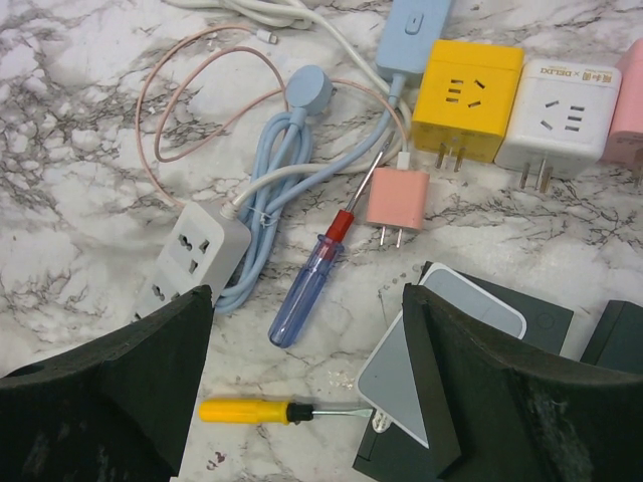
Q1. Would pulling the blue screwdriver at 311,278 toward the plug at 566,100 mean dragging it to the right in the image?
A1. yes

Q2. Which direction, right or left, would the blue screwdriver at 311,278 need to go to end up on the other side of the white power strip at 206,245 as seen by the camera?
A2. left

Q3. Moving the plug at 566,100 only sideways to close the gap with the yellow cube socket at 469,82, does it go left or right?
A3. left

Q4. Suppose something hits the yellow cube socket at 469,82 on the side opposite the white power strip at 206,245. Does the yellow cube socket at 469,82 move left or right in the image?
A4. left

